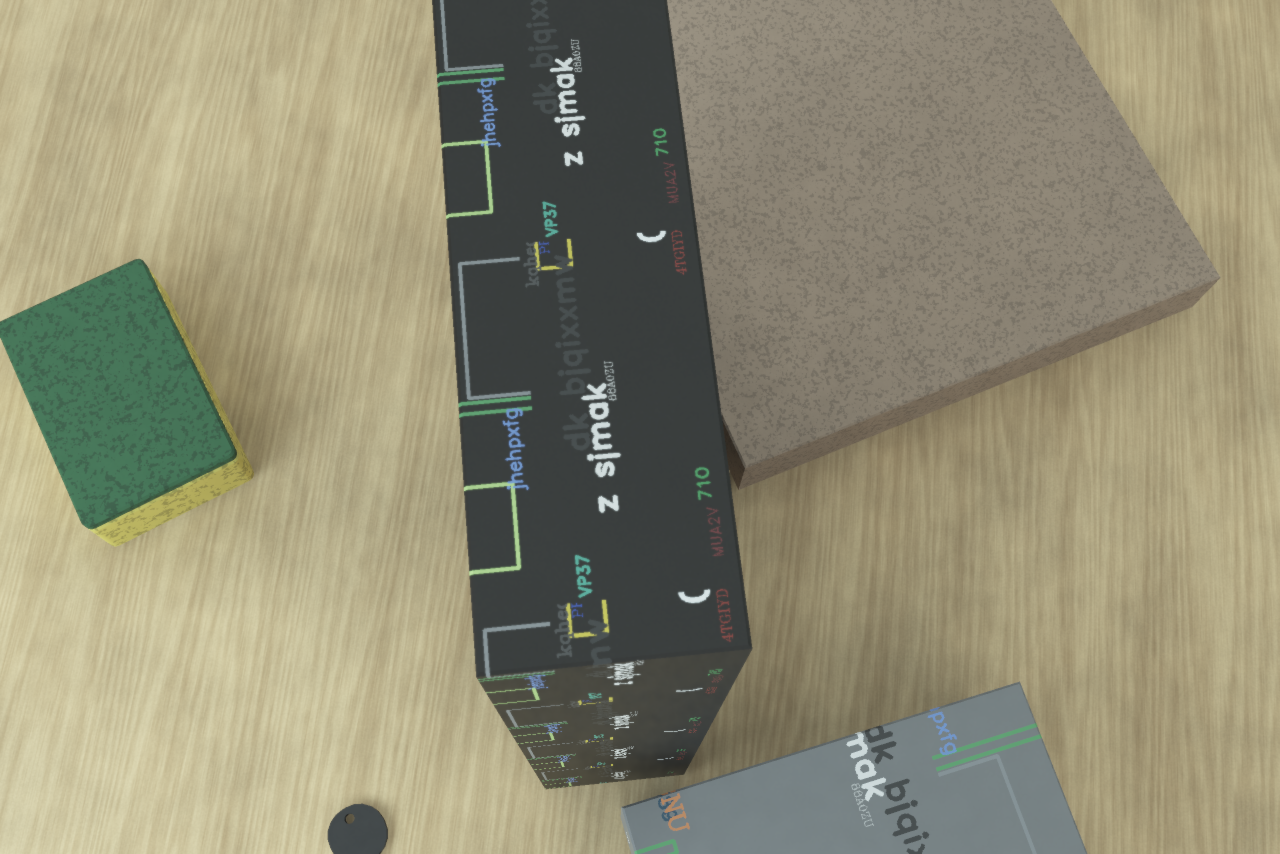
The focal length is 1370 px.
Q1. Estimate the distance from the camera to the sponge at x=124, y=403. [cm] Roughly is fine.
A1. 57

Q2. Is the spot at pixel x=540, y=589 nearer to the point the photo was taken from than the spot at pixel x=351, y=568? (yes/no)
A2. Yes.

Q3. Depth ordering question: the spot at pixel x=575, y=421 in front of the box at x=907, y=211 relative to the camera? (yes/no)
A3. Yes.

